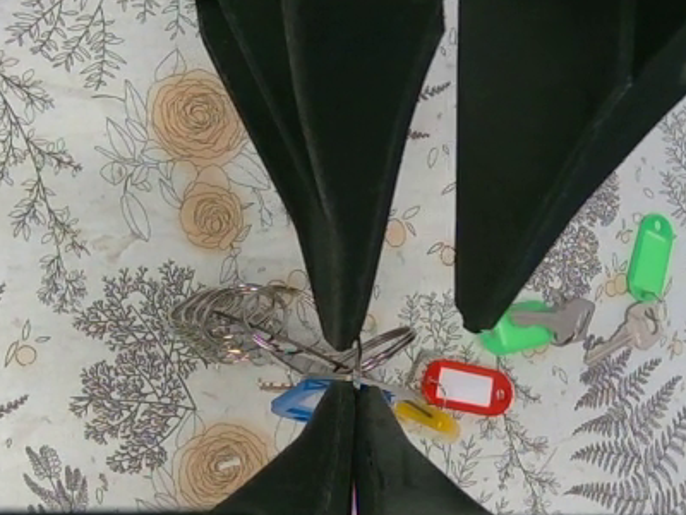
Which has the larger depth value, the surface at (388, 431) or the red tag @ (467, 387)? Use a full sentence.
Between the surface at (388, 431) and the red tag @ (467, 387), the greater distance from the camera belongs to the red tag @ (467, 387).
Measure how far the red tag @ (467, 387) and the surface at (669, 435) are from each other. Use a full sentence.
The distance of the red tag @ (467, 387) from the surface at (669, 435) is about 13.2 cm.
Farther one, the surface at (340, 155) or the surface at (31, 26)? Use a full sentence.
As for the surface at (340, 155) and the surface at (31, 26), the farther away is the surface at (31, 26).
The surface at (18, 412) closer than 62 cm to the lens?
yep
